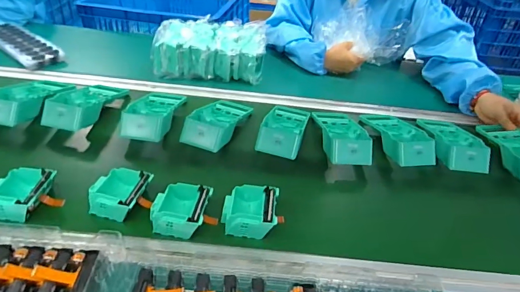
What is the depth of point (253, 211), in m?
0.508
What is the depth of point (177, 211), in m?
0.494
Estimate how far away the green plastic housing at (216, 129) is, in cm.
71.6
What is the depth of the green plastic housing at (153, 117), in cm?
71.5
